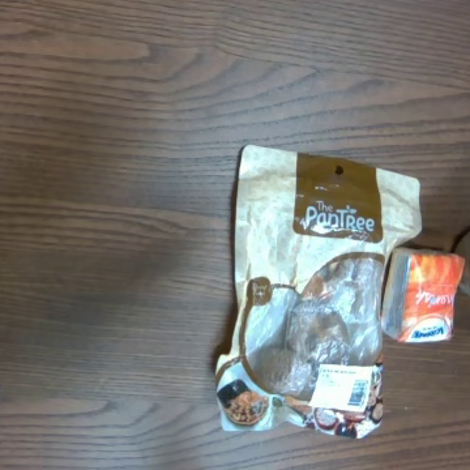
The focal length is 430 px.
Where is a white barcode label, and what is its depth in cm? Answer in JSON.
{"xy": [342, 387], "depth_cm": 33.6}
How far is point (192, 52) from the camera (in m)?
0.319
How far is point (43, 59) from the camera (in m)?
0.308
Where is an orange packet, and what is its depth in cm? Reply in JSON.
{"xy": [426, 272], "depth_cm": 33.3}
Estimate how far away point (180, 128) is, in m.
0.326
